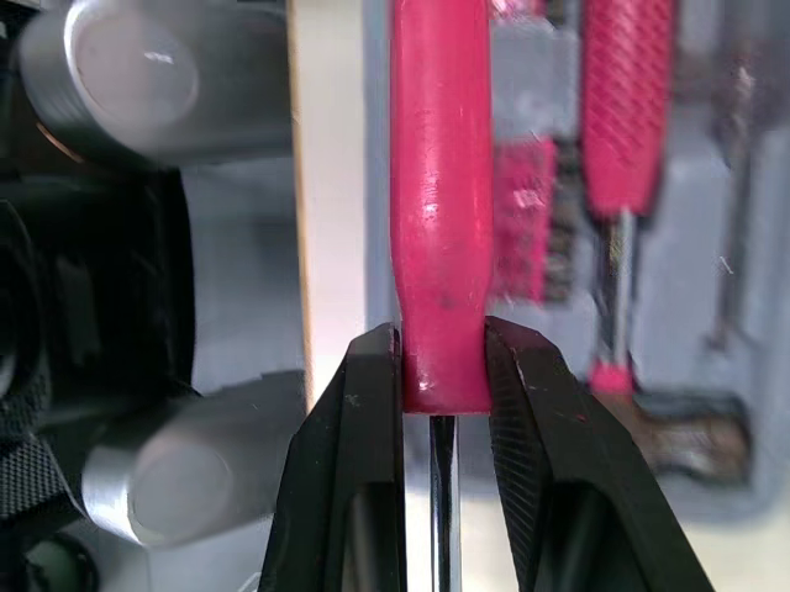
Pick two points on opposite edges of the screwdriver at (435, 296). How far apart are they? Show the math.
Actual size ≈ 1.6 cm
Edge pixels: (399, 296), (485, 296)
Size in the image = 485 - 399 = 86 px
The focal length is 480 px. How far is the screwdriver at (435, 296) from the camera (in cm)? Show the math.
Distance from the camera = focal length × actual size / size in the image = 480 × 1.6 / 86 = 8.9 cm
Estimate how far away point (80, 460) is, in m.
0.28
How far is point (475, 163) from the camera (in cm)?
8.7
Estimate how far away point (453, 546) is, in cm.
9.1
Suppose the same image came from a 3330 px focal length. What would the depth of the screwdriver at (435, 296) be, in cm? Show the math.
Distance from the camera = focal length × actual size / size in the image = 3330 × 1.6 / 86 = 62.0 cm
